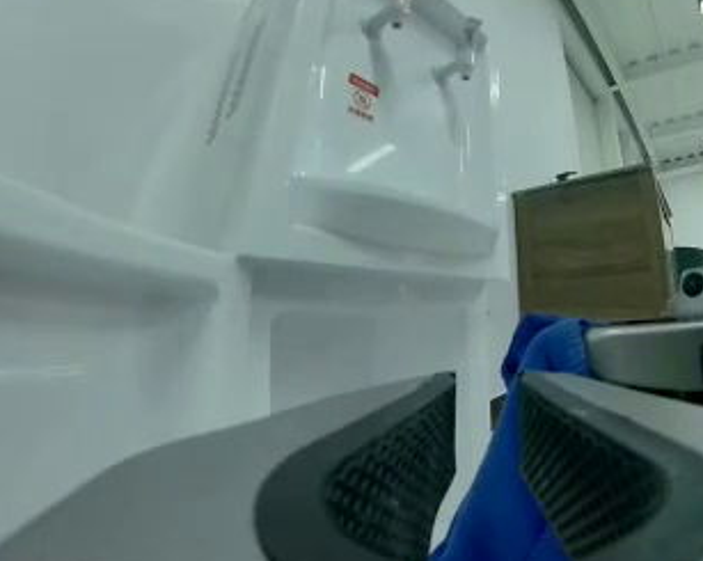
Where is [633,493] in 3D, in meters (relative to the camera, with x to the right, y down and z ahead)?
(0.053, 0.049, 0.053)

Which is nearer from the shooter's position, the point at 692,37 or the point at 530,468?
the point at 530,468

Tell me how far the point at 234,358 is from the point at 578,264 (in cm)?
94.8

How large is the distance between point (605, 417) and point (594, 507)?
0.081 feet

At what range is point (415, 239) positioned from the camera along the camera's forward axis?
0.276 m

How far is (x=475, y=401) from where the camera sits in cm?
39.0

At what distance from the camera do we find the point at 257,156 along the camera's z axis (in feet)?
0.714

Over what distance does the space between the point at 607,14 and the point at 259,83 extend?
289.0 centimetres

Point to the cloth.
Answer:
(520, 541)

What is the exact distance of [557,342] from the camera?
134mm

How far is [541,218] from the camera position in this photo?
36.70 inches

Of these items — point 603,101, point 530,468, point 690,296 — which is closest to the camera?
point 530,468

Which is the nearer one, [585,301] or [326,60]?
[326,60]

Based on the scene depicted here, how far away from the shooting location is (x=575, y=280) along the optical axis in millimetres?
856

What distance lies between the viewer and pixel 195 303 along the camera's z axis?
0.203 meters

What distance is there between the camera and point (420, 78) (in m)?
0.342

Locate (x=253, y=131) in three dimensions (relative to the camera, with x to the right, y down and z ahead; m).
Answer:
(-0.070, -0.096, 0.226)

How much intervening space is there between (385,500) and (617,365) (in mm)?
114
